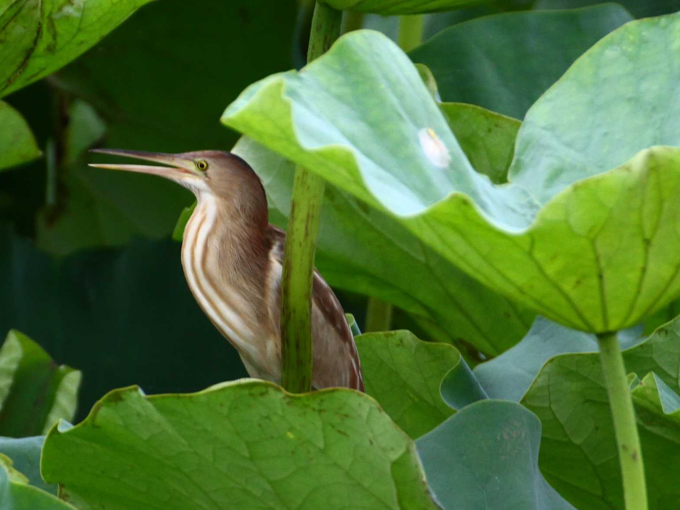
How far does the vertical plant stem near column 304, row 241 lie from the point of view of this shot? Answer in a sentence. Relative to the camera, the vertical plant stem near column 304, row 241 sits at a depth of 0.957 metres.
Is the gap between the camera and the yellow bittern smaller than 2.4 metres? Write 1 for yes and 0 for no. 1
distance camera the surface at column 265, row 260
Answer in a sentence. From the viewpoint of this photo, the surface at column 265, row 260 is 1.177 metres away.
